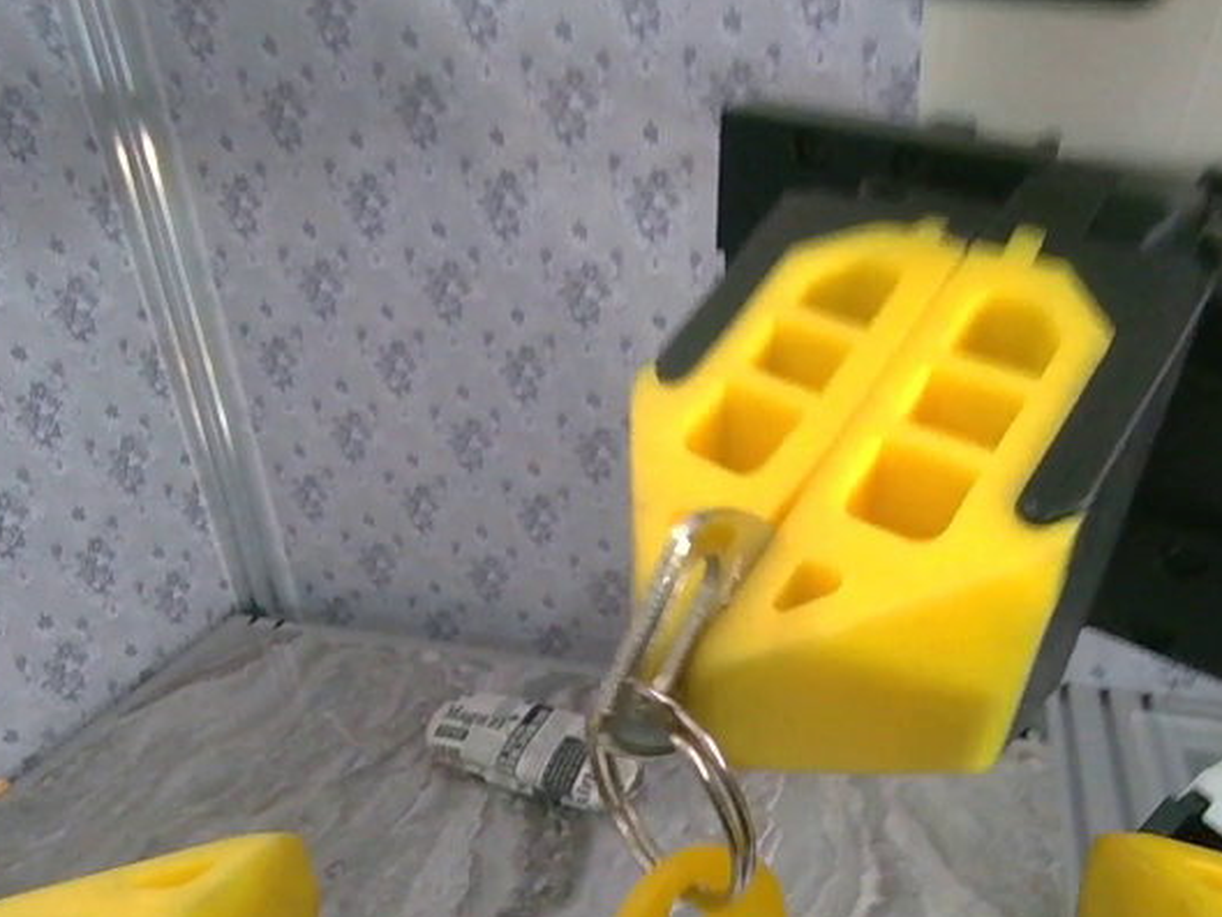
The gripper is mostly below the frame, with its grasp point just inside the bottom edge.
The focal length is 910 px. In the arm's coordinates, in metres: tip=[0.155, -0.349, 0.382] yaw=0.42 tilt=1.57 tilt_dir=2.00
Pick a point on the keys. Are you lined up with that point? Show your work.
Keys: at (677, 608)
Where the gripper would land if lowered straight down: (696, 885)
Error right in the image ≈ -0.001 m
Error up in the image ≈ 0.004 m
Image right, in the arm's axes = (cos(yaw), sin(yaw)) = (cos(0.42), sin(0.42)) = (0.913, 0.408)
Image up, in the arm's axes = (-sin(yaw), cos(yaw)) = (-0.408, 0.913)
Move = error right × image right + error up × image up = -0.001 × (0.913, 0.408) + 0.004 × (-0.408, 0.913) = (-0.003, 0.003) m
New position = tip + move = (0.155, -0.349) + (-0.003, 0.003) = (0.152, -0.346) m
Distance to move = √((-0.003)² + 0.003²) = 0.004 m
Lined up (within 0.02 m)? 0.004 < 0.02, so yes
